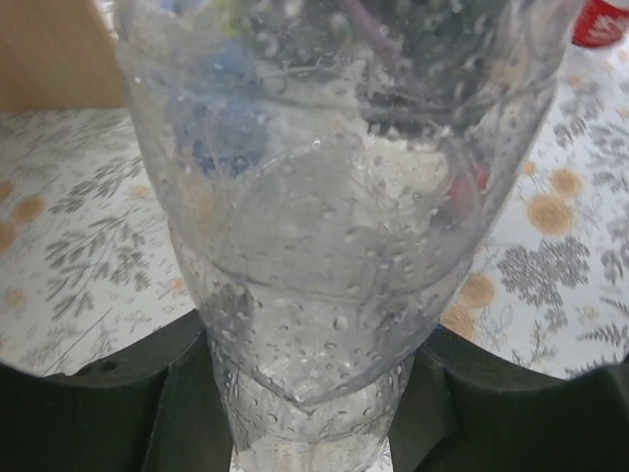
which is nearer, the spot at pixel column 12, row 234 or the spot at pixel column 125, row 388

spot at pixel column 125, row 388

Tell me the distance from the camera to the spot at pixel column 62, row 325. In centimeters, please. Number only.

35.0

What depth would a depth sensor at the camera report for the spot at pixel column 626, row 456? In centimeters, please. Number only.

3.5

is the spot at pixel column 431, row 416 nearer to camera compared to the spot at pixel column 538, row 193

yes

